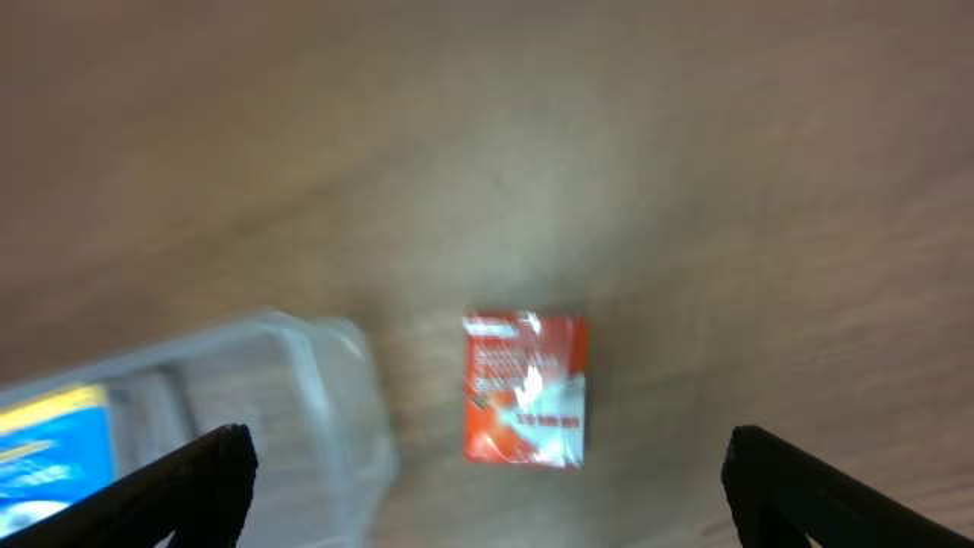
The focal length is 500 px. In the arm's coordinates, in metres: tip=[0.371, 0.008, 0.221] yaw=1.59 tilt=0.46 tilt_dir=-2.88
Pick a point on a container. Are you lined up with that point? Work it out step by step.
Container: pixel (271, 373)
Where the gripper would land: (523, 337)
Error right in the picture ≈ -0.175 m
Error up in the picture ≈ -0.032 m
Picture right, in the arm's axes = (cos(yaw), sin(yaw)) = (cos(1.59), sin(1.59)) = (-0.019, 1.000)
Picture up, in the arm's axes = (-sin(yaw), cos(yaw)) = (-1.000, -0.019)
Move = error right * picture right + error up * picture up = -0.175 * (-0.019, 1.000) + (-0.032) * (-1.000, -0.019) = (0.035, -0.174) m
Target = tip + move = (0.371, 0.008) + (0.035, -0.174) = (0.406, -0.166) m
Length of the move = sqrt(0.035^2 + (-0.174)^2) = 0.177 m
Lined up (within 0.02 m)? 0.177 >= 0.02, so no
